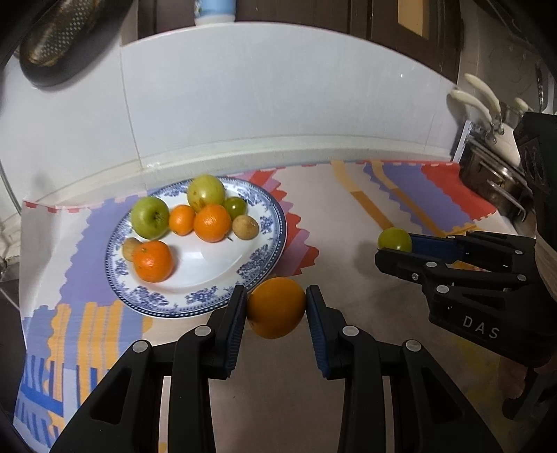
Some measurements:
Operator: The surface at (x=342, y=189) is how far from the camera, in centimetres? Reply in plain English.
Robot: Approximately 31.3cm.
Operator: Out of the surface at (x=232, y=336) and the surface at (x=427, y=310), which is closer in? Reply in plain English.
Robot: The surface at (x=232, y=336).
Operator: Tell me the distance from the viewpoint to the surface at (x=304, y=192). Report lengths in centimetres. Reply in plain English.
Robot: Approximately 30.2cm.
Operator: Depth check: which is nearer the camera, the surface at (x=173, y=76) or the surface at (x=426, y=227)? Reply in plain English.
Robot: The surface at (x=173, y=76) is nearer.
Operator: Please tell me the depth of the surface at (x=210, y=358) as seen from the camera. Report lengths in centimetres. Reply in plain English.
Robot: It's 6.7cm away.
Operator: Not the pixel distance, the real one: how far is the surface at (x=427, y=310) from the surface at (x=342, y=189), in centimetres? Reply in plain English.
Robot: Best guess: 21.3cm.
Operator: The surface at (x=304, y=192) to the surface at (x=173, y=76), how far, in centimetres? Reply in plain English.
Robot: Close to 25.4cm.
